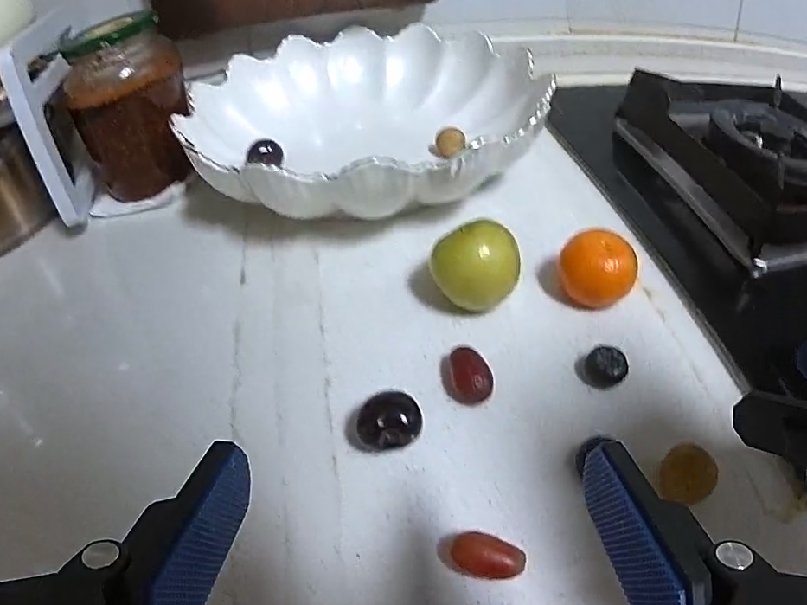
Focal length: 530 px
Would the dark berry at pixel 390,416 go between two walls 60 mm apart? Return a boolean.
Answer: true
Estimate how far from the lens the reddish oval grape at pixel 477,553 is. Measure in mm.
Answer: Its depth is about 185 mm.
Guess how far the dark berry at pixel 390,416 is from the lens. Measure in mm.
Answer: It's about 222 mm away.
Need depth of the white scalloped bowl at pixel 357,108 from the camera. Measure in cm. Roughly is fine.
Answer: Approximately 46 cm.
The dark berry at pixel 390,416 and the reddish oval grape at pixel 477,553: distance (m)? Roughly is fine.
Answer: Approximately 0.07 m.
